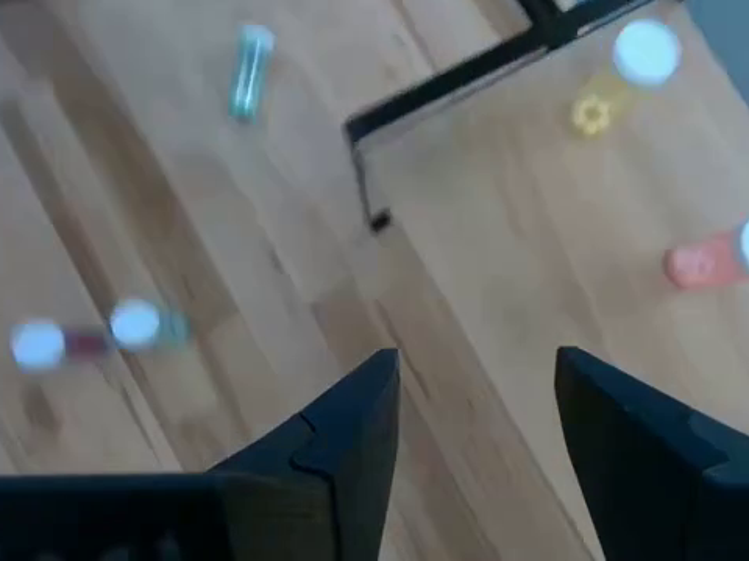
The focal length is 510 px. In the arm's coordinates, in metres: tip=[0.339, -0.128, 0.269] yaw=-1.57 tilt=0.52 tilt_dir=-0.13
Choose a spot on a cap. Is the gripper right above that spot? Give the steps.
Cap: pixel (38, 335)
Spot straight below the gripper: (424, 363)
Gap right in the picture ≈ -0.237 m
Gap up in the picture ≈ 0.014 m
Picture right, in the arm's axes = (cos(yaw), sin(yaw)) = (cos(-1.57), sin(-1.57)) = (0.001, -1.000)
Picture up, in the arm's axes = (-sin(yaw), cos(yaw)) = (1.000, 0.001)
Move = gap right × picture right + gap up × picture up = -0.237 × (0.001, -1.000) + 0.014 × (1.000, 0.001) = (0.014, 0.237) m
New position = tip + move = (0.339, -0.128) + (0.014, 0.237) = (0.353, 0.109) m
Length of the move = √(0.014² + 0.237²) = 0.237 m
Lined up (within 0.02 m)? 0.237 ≥ 0.02, so no
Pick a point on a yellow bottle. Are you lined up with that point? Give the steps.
Yellow bottle: pixel (648, 45)
Spot straight below the gripper: (424, 363)
Gap right in the picture ≈ 0.078 m
Gap up in the picture ≈ 0.126 m
Picture right, in the arm's axes = (cos(yaw), sin(yaw)) = (cos(-1.57), sin(-1.57)) = (0.001, -1.000)
Picture up, in the arm's axes = (-sin(yaw), cos(yaw)) = (1.000, 0.001)
Move = gap right × picture right + gap up × picture up = 0.078 × (0.001, -1.000) + 0.126 × (1.000, 0.001) = (0.126, -0.078) m
New position = tip + move = (0.339, -0.128) + (0.126, -0.078) = (0.465, -0.206) m
Length of the move = √(0.126² + (-0.078)²) = 0.148 m
Lined up (within 0.02 m)? 0.148 ≥ 0.02, so no
